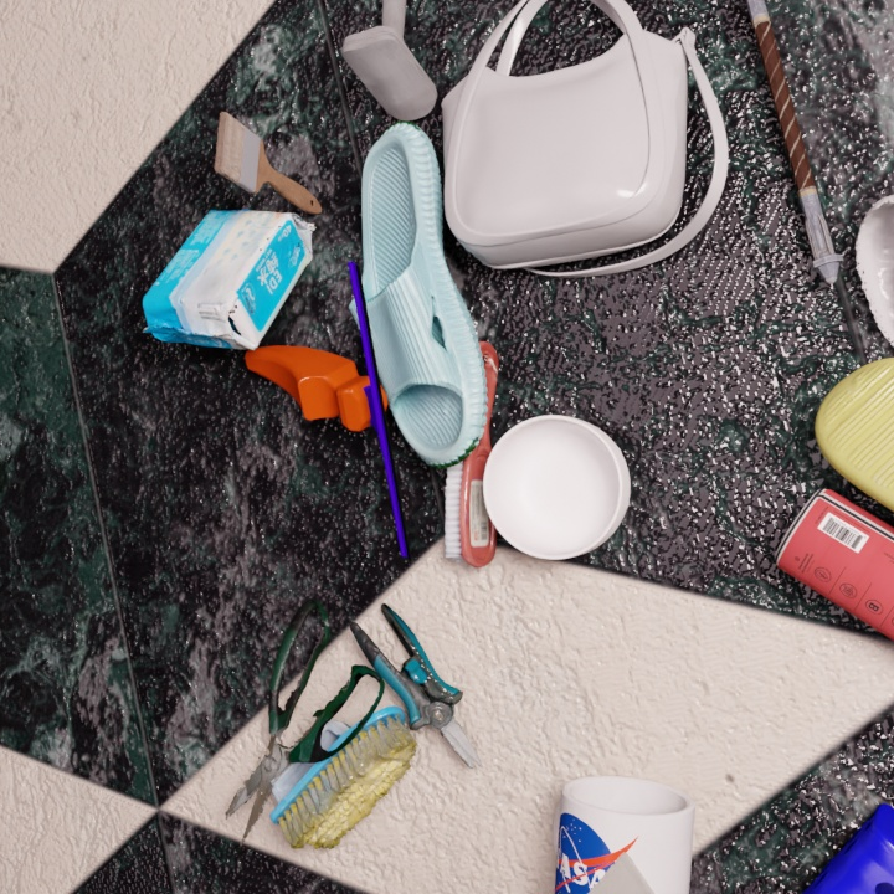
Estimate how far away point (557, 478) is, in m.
0.80
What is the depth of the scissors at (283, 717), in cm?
91.5
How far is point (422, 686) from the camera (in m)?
0.87
